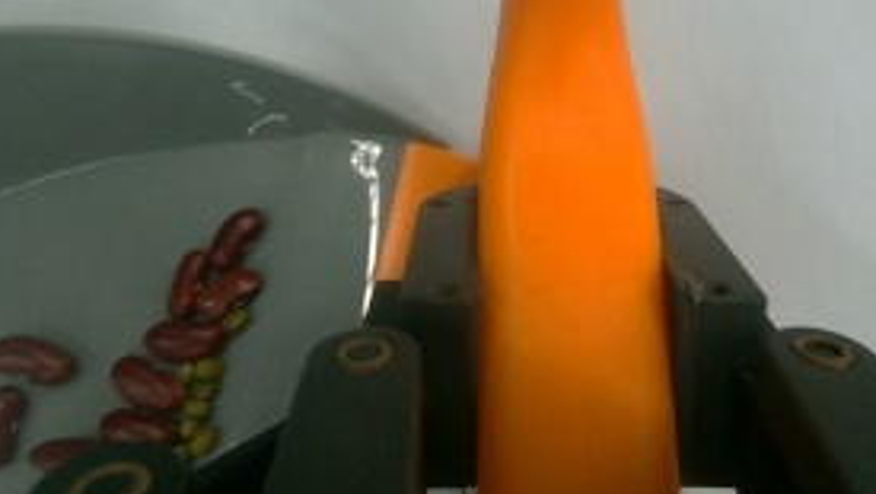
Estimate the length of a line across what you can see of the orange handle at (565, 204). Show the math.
Physical size ≈ 2.3 cm
Opposite edges: (479, 207), (654, 201)
Apparent size = √((654 - 479)² + (207 - 201)²) = 175 px
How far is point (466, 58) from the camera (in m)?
0.161
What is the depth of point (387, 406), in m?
0.063
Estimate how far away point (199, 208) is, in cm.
15.3
